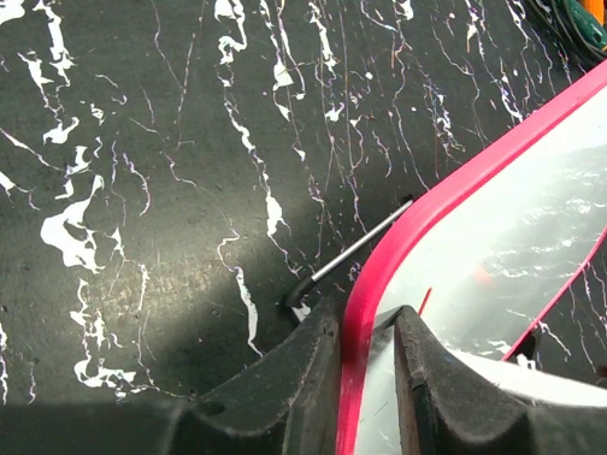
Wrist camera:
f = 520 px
Input: What's the distance from my viewpoint to point (111, 247)?
Output: 322 mm.
Input: From this vantage point, how far off is point (272, 117)?
Output: 389 mm.
Input: Now find how far point (19, 231) is from point (434, 211).
Output: 260 mm.
Input: What is the distance between point (272, 117) and point (111, 247), measured point to point?
Output: 145 mm.
Input: Distance, point (266, 283) to point (59, 72)?
Output: 178 mm.
